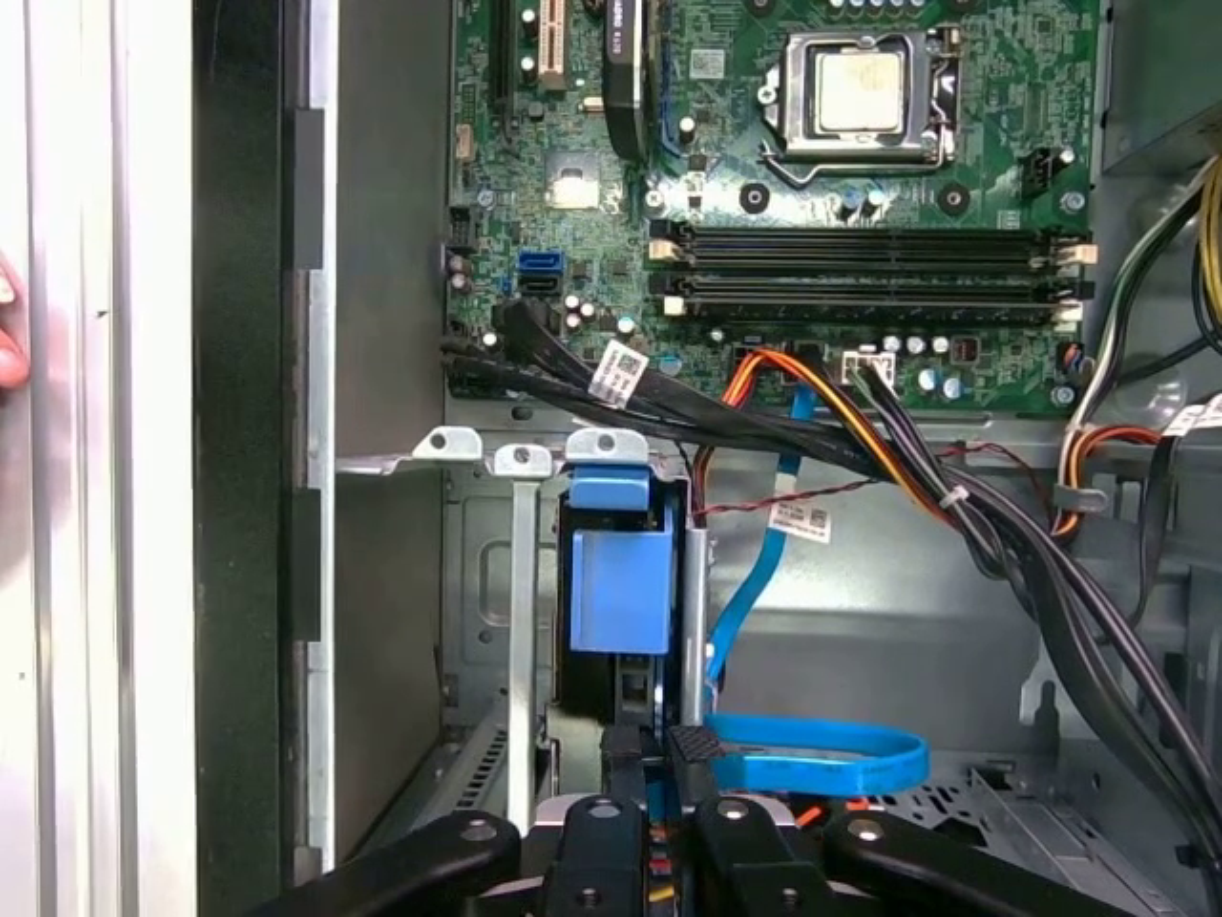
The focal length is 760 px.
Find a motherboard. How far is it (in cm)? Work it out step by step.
Pixel: (842, 182)
Edge pixels: (450, 201), (1089, 207)
Span in pixels = √((1089 − 450)² + (207 − 201)²) = 639 px
Actual span ≈ 24.5 cm
Depth = focal length × actual span / span in pixels = 760 × 24.5 / 639 = 29.1 cm
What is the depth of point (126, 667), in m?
0.346
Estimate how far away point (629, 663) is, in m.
0.168
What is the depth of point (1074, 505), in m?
0.264
